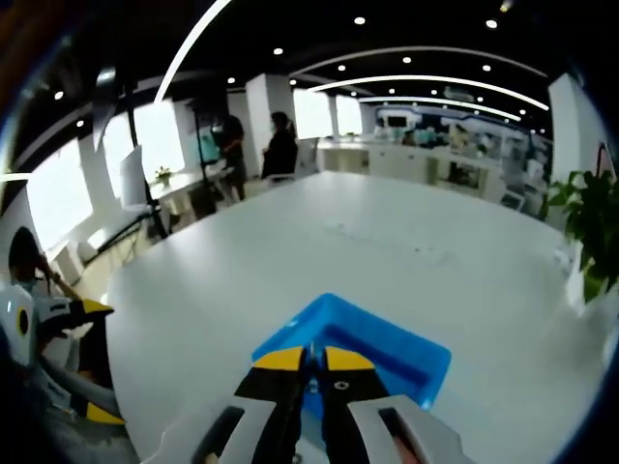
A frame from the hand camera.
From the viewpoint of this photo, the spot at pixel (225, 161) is 2.0 metres away.
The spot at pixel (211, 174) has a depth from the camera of 1.7 metres.
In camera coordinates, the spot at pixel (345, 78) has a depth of 3.5 metres.
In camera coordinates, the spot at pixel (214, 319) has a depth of 0.3 metres.
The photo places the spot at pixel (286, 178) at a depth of 1.8 metres.
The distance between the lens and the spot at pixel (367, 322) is 0.2 metres.
